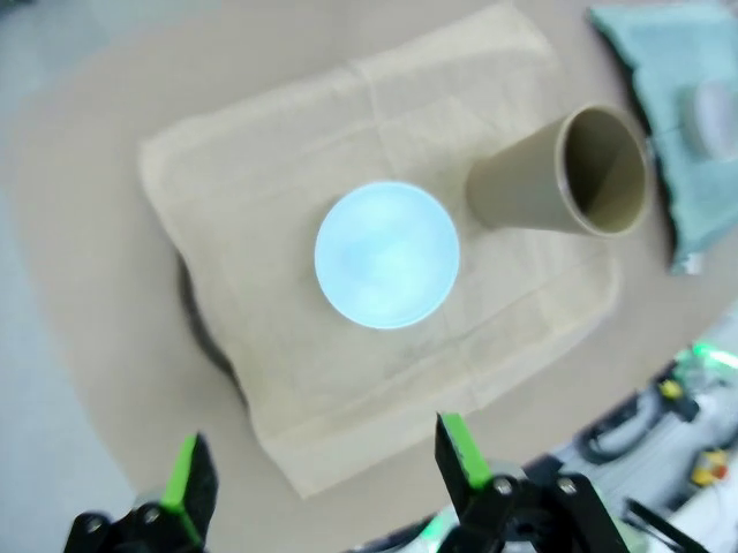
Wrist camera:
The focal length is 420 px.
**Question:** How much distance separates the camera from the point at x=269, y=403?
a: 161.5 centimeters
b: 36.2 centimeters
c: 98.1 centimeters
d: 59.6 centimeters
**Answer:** b

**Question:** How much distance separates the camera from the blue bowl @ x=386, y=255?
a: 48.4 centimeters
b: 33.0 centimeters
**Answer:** b

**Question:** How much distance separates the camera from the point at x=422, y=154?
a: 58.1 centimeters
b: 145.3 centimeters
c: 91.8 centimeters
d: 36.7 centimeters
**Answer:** d

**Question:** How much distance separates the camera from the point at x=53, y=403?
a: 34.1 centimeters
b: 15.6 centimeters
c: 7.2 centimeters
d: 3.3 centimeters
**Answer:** a

